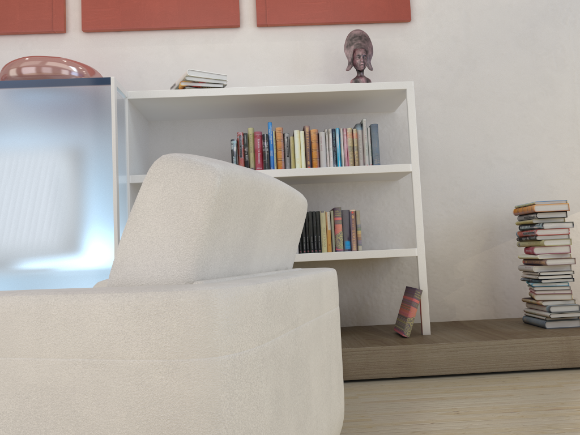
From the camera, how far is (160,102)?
2.82 m

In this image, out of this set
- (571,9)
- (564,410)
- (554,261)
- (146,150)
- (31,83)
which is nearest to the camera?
(564,410)

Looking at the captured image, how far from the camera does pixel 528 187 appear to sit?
324cm

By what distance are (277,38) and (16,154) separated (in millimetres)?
1720

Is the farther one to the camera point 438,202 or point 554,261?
point 438,202

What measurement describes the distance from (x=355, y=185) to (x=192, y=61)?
1321mm

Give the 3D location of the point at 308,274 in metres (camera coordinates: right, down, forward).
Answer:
(0.05, 0.14, 1.24)

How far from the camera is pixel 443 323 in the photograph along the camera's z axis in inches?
121

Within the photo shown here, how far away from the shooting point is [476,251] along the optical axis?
10.5 ft

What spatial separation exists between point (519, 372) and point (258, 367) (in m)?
2.02

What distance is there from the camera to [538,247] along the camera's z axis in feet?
9.15

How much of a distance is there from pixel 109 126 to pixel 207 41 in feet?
3.53

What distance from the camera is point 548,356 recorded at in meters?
2.45

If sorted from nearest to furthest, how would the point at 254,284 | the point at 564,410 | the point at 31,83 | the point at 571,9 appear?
1. the point at 254,284
2. the point at 564,410
3. the point at 31,83
4. the point at 571,9

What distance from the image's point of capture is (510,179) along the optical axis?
3.24 meters

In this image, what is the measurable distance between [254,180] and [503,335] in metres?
1.99

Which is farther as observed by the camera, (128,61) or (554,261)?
(128,61)

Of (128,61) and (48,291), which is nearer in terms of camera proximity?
(48,291)

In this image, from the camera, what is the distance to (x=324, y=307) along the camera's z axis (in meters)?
1.34

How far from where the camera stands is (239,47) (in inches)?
128

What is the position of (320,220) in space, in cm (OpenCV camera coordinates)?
(17, 1, 279)

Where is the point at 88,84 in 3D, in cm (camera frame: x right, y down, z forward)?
(-101, -66, 251)

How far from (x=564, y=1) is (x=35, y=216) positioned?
3507 millimetres
